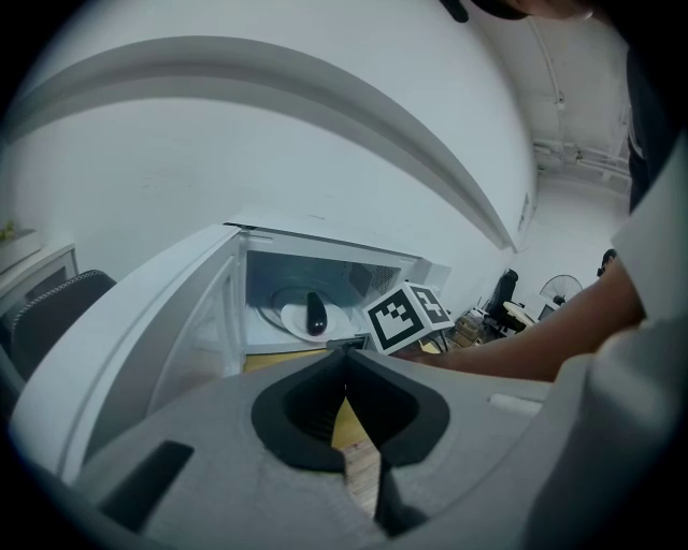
Is the surface at (420,234) nearer to the point the photo was taken from than the eggplant at pixel (314,313)?
(A) No
(B) Yes
(A) No
Find the depth of the surface at (230,379).
(A) 35 mm
(B) 61 mm
(B) 61 mm
Compared with the surface at (288,231), is the surface at (478,167) farther from the camera?
(A) No
(B) Yes
(B) Yes
What's the distance to the surface at (363,287) from the camera position?
(A) 433 mm
(B) 3365 mm
(C) 1698 mm
(D) 857 mm
(A) 433 mm
